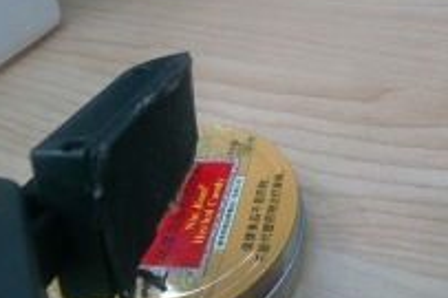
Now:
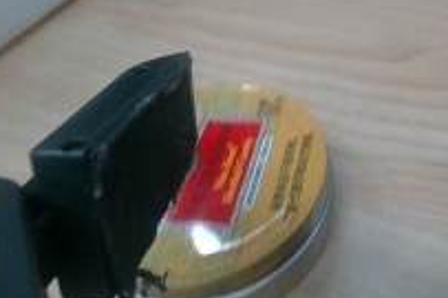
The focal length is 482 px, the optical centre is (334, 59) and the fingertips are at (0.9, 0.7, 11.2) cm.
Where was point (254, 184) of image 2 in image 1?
[226, 224]
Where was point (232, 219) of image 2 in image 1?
[203, 260]
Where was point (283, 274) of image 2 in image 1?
out of view
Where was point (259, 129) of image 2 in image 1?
[230, 169]
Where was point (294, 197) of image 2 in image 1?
[266, 237]
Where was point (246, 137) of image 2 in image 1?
[217, 178]
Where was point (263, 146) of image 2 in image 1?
[234, 186]
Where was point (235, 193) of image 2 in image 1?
[206, 233]
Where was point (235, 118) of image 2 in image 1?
[206, 158]
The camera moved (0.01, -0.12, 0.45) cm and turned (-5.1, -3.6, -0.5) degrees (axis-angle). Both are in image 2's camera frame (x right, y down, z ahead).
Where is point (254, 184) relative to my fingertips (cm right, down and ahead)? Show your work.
Match in image 1: (226, 224)
Lens distortion: small
With the camera's turn undone = (226, 224) rotated by (5.1, 3.6, 0.5) degrees = (259, 175)
Disparity in y = 175 - 184 = -9 px, too small to triangulate
Depth by eye ≈ 13.1 cm
Right of the camera = (x - centre x) · depth / focal length = (254 - 334) · 13.1 / 482 = -2.2 cm
Down from the camera = (y - centre y) · depth / focal length = (184 - 59) · 13.1 / 482 = 3.4 cm
From the fingertips = (right, down, depth) - fingertips = (-2.2, 3.4, 13.1) - (0.9, 0.7, 11.2) = (-3.1, 2.7, 1.9) cm
Between the fingers? no
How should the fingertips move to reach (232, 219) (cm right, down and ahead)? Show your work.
Match in image 1: (203, 260)
Lens distortion: small
With the camera's turn undone = (203, 260) rotated by (5.1, 3.6, 0.5) degrees = (237, 208)
Disparity in y = 208 - 219 = -11 px
Pixels from centre = 208 - 59 = 149 px
Depth = (focal length · move down - pixels from centre · move ahead) / disparity = (482 · (-0.12) - 149 · 0.45) / (-11) = (-57.84 - 67.05) / (-11) = -124.89 / (-11) = 11.4 cm
Right of the camera = (x - centre x) · depth / focal length = (232 - 334) · 11.4 / 482 = -2.4 cm
Down from the camera = (y - centre y) · depth / focal length = (219 - 59) · 11.4 / 482 = 3.8 cm
From the fingertips = (right, down, depth) - fingertips = (-2.4, 3.8, 11.4) - (0.9, 0.7, 11.2) = (-3.3, 3.1, 0.2) cm
Between the fingers? no
